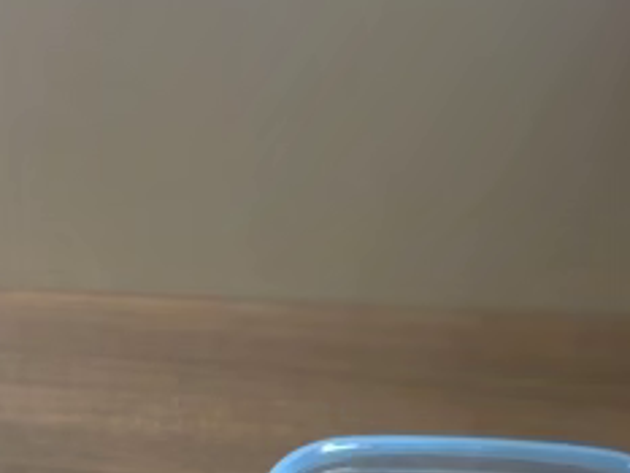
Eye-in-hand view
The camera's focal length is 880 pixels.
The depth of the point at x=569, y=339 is 60.5 centimeters.
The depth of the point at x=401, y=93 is 59.0 centimeters.
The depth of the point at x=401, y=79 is 58.7 centimeters.
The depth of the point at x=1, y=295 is 61.9 centimeters.
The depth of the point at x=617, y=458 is 33.9 centimeters.
